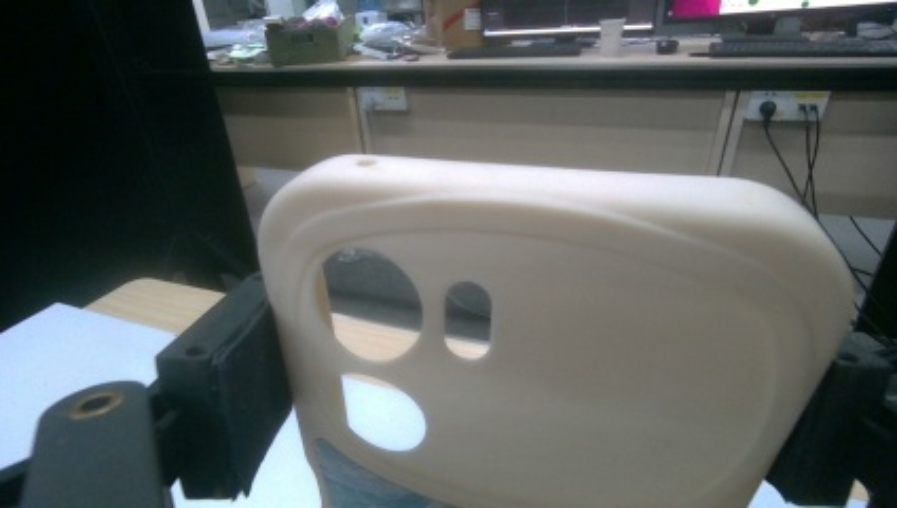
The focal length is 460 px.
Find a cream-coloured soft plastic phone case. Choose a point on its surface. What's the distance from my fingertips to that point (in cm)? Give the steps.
Where the fingertips would meet: at (484, 281), depth ≈ 11.2 cm
Cream-coloured soft plastic phone case: at (551, 341), depth ≈ 6.7 cm
Ahead = object depth − fingertip depth = 6.7 − 11.2 = -4.5 cm
Right of the fingertips ≈ 0.6 cm
Down from the fingertips ≈ 0.6 cm
Distance = √(ahead² + right² + down²) = √((-4.5)² + 0.6² + 0.6²) = 4.6 cm
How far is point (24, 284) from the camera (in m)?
1.129
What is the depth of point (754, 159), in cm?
128.9
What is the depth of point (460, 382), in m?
0.074
